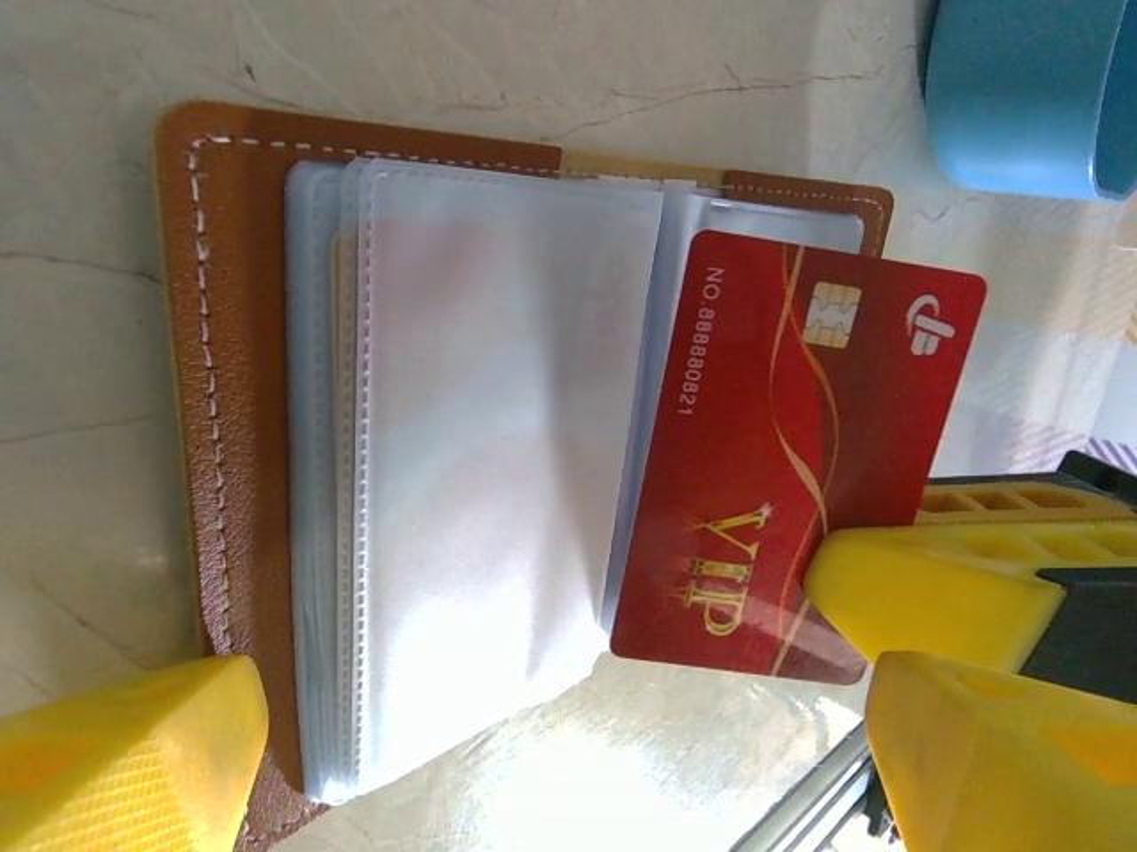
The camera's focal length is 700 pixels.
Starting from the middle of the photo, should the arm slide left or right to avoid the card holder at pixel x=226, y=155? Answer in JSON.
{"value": "right"}
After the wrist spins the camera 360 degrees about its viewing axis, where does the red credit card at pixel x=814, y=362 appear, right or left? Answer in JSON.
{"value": "right"}
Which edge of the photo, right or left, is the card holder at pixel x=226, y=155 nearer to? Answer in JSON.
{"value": "left"}
